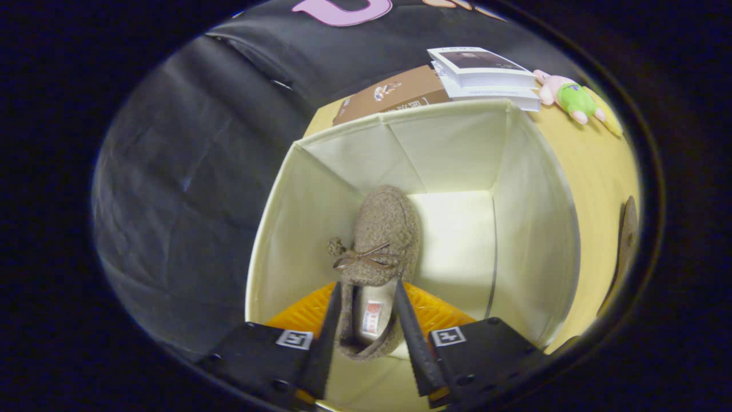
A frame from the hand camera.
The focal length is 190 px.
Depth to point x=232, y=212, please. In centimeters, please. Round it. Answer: 49 cm
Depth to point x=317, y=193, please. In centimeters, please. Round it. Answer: 20 cm
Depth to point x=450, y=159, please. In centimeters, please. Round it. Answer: 16 cm
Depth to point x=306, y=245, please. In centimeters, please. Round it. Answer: 18 cm
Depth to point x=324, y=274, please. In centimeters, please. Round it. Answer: 19 cm
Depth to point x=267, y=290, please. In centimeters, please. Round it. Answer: 13 cm
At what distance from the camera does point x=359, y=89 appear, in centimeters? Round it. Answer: 61 cm
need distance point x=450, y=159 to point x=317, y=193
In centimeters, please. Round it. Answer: 14 cm
